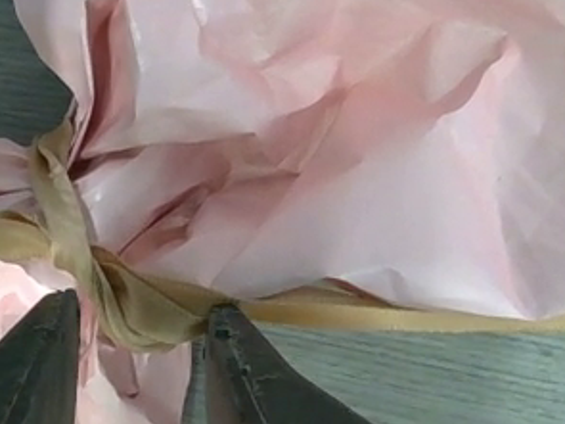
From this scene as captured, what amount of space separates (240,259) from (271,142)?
0.025m

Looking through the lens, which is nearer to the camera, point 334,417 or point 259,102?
point 334,417

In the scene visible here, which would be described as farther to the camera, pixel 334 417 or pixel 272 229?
pixel 272 229

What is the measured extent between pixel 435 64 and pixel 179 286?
61 mm

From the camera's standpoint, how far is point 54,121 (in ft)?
0.699

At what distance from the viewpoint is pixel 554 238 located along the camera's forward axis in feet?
0.461

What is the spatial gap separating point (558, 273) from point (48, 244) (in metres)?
0.089

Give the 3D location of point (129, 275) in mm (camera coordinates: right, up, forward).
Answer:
(-29, -12, 152)

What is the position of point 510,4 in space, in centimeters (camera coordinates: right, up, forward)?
(3.7, 3.4, 14.6)

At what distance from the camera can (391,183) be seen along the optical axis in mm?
144

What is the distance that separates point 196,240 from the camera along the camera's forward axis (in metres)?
0.153

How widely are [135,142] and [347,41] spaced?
0.044 metres

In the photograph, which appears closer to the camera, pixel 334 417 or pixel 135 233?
pixel 334 417

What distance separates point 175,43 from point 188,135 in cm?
1.7

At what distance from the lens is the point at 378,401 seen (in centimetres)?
21.1

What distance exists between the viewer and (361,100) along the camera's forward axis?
0.159 meters

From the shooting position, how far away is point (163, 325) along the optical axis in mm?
154

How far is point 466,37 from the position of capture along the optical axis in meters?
0.153

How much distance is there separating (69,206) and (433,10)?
0.246 ft

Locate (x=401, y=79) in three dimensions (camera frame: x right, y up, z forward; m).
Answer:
(0.021, 0.024, 0.157)

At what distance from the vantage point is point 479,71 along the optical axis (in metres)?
0.150
